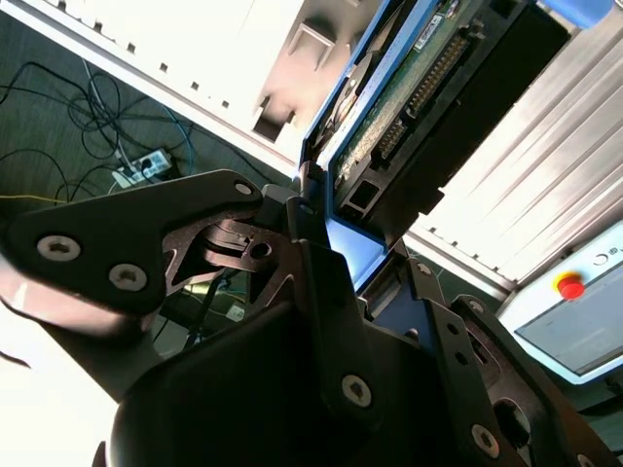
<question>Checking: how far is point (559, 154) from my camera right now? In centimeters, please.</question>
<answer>46 cm</answer>
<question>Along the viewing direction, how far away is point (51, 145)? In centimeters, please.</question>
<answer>138 cm</answer>
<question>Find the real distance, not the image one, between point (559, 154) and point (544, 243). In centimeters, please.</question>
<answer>13 cm</answer>
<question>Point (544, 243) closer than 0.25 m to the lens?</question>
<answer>no</answer>
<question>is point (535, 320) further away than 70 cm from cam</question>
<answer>no</answer>
